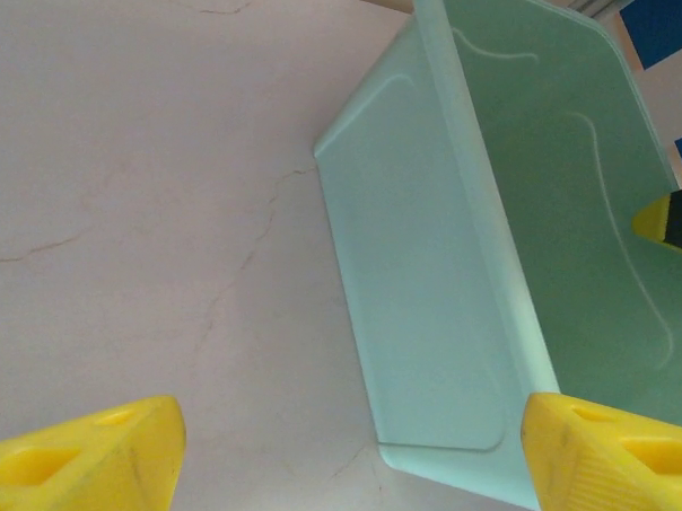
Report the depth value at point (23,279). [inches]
~10.7 in.
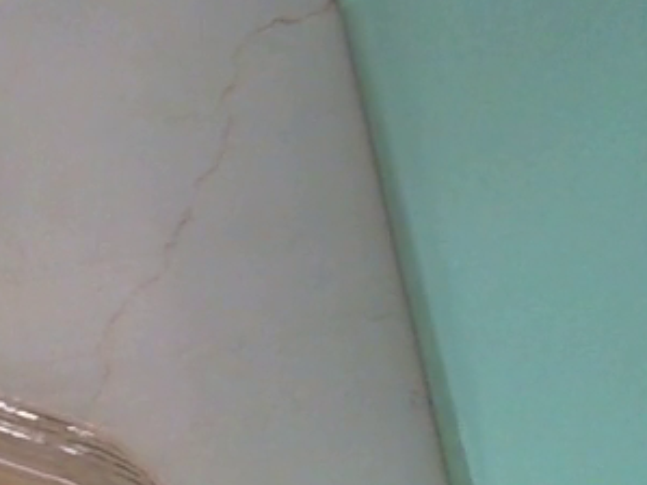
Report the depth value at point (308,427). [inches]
~12.7 in.
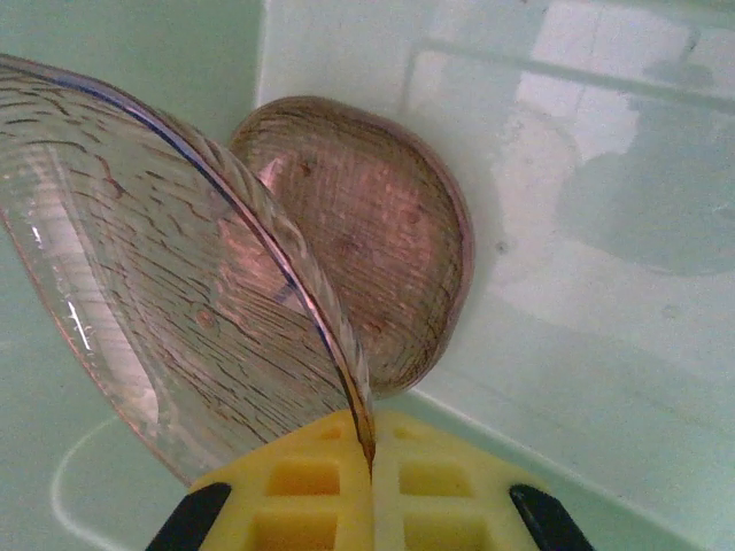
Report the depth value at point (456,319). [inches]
~8.3 in.
